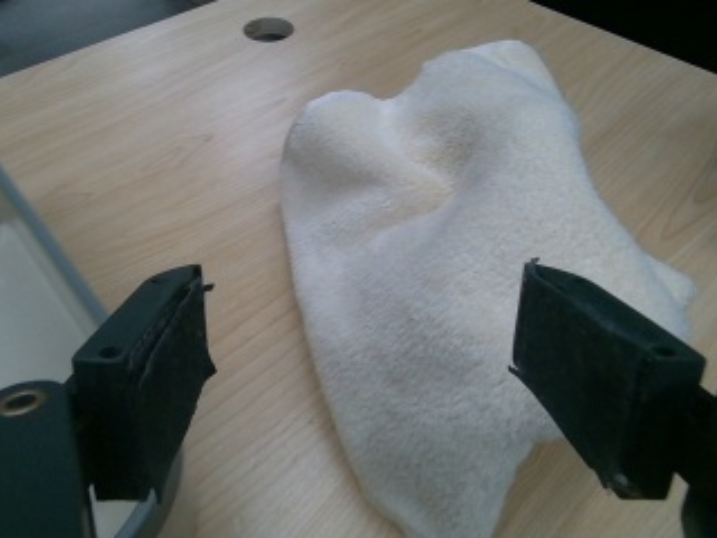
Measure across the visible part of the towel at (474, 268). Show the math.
True span ≈ 14.5 cm
Edges: (318, 374), (593, 188)
Span in the image = sqrt((593 - 318)^2 + (374 - 188)^2) = 332 px
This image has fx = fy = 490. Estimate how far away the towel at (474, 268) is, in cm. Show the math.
Distance = focal length * true span / span in the image = 490 * 14.5 / 332 = 21.4 cm
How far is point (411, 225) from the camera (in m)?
0.232
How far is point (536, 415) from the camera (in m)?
0.175
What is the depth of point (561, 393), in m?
0.085
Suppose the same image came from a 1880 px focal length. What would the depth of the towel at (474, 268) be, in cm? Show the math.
Distance = focal length * true span / span in the image = 1880 * 14.5 / 332 = 82.1 cm
